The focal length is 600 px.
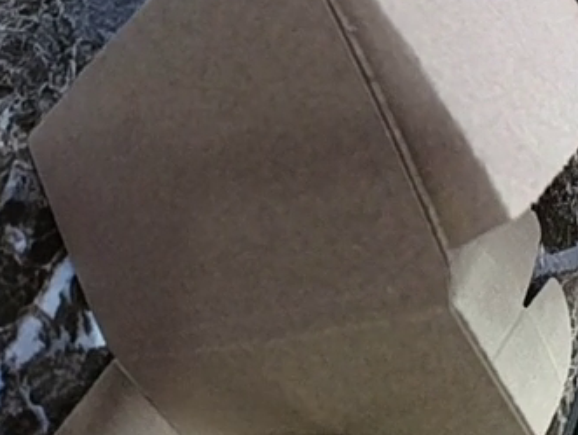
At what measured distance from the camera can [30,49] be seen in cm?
13.3

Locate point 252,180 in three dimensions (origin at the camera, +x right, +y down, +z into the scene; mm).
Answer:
(-5, -5, 81)

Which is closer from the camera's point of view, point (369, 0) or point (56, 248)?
point (369, 0)

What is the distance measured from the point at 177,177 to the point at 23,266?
0.054 meters

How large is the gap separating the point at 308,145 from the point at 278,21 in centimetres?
1.6

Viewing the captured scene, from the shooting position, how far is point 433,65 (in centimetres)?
6.6

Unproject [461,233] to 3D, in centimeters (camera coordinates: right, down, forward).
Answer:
(1.9, 0.2, 6.5)

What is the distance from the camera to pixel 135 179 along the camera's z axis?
0.100 metres

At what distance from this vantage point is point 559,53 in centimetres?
9.8

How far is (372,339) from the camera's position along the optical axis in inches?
3.05

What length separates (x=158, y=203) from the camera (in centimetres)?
9.8

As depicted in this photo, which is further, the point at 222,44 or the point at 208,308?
the point at 208,308

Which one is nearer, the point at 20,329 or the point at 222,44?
the point at 222,44

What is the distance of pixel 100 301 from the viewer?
0.125 metres

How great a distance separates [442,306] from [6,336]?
9.3 centimetres

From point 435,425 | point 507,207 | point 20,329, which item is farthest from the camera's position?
point 20,329

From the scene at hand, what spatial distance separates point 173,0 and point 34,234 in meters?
0.070

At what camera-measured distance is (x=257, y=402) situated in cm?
10.5

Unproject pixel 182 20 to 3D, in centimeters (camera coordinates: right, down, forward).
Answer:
(-1.5, -2.8, 8.0)

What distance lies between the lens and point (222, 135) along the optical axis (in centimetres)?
8.2

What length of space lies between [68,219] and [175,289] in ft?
0.116

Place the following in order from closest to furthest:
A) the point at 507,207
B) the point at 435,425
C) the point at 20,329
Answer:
the point at 507,207
the point at 435,425
the point at 20,329
